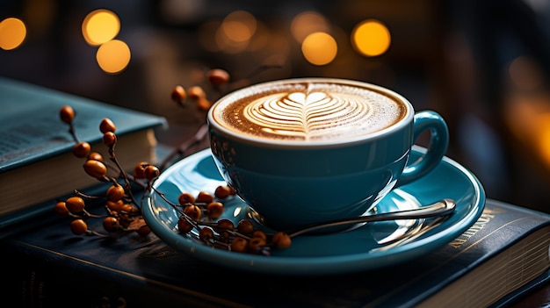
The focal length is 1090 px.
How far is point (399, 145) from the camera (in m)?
0.49
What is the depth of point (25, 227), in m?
0.55
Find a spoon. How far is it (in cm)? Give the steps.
Location: (386, 216)
Edge pixels: (287, 233), (454, 205)
Apparent size = sqrt((454 - 287)^2 + (233 - 205)^2) = 169 px
Real size: about 7.9 cm
Distance from the camera = focal length * real size / apparent size = 1090 * 7.9 / 169 = 51.0 cm
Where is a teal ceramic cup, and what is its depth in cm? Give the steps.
Location: (318, 146)
Edge pixels: (213, 150), (446, 143)
Apparent size = sqrt((446 - 213)^2 + (150 - 143)^2) = 233 px
Real size: about 10.7 cm
Distance from the camera = focal length * real size / apparent size = 1090 * 10.7 / 233 = 50.1 cm
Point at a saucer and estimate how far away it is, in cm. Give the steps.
Location: (321, 247)
Edge pixels: (147, 220), (479, 215)
Apparent size = sqrt((479 - 147)^2 + (220 - 215)^2) = 332 px
Real size: about 15.2 cm
Distance from the camera = focal length * real size / apparent size = 1090 * 15.2 / 332 = 49.9 cm
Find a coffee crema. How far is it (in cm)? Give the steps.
Location: (307, 111)
Edge pixels: (213, 111), (406, 111)
Apparent size = 406 - 213 = 193 px
Real size: about 9.2 cm
Distance from the camera = focal length * real size / apparent size = 1090 * 9.2 / 193 = 52.0 cm
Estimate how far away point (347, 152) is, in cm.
47.7
